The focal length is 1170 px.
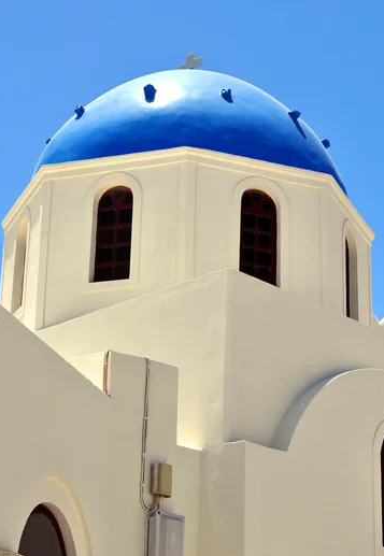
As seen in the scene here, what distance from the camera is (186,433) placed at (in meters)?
11.9

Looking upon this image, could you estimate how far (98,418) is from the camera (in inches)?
414

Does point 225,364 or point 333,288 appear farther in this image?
point 333,288

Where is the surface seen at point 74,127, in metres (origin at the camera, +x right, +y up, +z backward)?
(-1.55, 1.99, -15.37)

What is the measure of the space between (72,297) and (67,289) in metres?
0.14

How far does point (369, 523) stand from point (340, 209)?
4.52 metres

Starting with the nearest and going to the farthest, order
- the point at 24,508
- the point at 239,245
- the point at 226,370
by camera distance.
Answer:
the point at 24,508 < the point at 226,370 < the point at 239,245

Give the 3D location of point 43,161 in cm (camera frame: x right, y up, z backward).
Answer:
(-198, 155, -1554)

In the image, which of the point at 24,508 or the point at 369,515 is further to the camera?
the point at 369,515

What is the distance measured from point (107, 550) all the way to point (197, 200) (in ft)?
16.6

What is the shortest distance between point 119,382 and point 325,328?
3083mm

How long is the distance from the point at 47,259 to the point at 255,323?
338 centimetres

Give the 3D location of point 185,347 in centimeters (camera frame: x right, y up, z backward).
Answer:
(-7, -74, -1228)

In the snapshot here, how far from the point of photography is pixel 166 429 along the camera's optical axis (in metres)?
11.3

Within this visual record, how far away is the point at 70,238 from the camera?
1446 cm

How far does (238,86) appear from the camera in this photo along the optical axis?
15.6m

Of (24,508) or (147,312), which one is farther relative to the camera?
(147,312)

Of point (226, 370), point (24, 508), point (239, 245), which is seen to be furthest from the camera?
point (239, 245)

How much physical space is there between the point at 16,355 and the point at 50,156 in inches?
254

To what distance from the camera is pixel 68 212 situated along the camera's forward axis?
47.8 feet

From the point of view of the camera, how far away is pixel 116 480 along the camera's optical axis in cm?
1063

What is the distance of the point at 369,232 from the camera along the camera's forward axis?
15982 mm

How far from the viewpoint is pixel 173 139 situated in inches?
567
